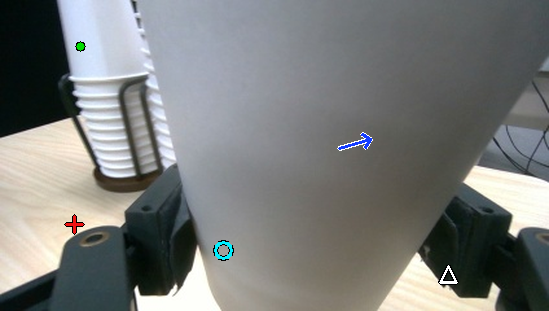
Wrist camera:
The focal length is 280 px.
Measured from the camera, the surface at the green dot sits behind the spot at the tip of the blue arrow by 237 millimeters.
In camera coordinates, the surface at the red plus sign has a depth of 287 millimeters.
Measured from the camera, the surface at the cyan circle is 67 millimeters away.
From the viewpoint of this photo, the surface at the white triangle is 73 millimeters away.
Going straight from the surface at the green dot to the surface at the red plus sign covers 181 millimeters.
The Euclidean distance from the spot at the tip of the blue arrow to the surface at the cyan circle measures 44 millimeters.
